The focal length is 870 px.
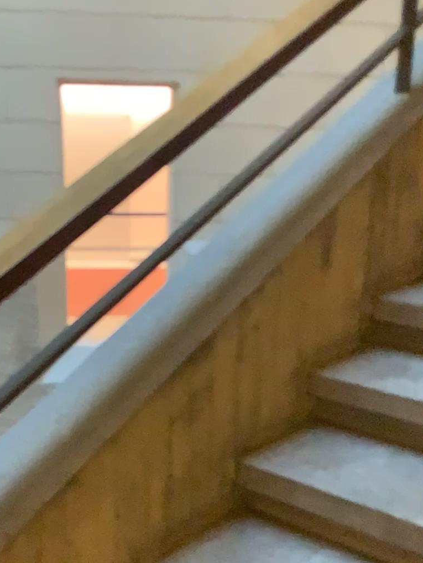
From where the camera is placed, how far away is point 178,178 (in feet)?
6.79

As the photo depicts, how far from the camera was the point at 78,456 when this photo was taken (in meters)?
1.73

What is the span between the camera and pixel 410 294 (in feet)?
8.57

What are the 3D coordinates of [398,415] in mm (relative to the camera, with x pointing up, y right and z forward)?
(-340, 476, 2200)

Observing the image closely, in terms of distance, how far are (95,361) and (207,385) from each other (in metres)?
0.27

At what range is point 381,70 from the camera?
2707mm

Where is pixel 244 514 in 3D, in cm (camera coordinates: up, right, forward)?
(-59, 9, 215)

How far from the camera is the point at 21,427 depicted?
1.84 m

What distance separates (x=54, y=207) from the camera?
172cm

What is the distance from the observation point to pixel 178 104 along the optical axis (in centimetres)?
201

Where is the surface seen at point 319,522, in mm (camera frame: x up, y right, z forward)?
(-567, 255, 2007)

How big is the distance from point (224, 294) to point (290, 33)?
0.66 m

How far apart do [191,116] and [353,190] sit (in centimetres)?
60

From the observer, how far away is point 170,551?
77.4 inches

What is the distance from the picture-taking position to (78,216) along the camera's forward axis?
5.65 ft
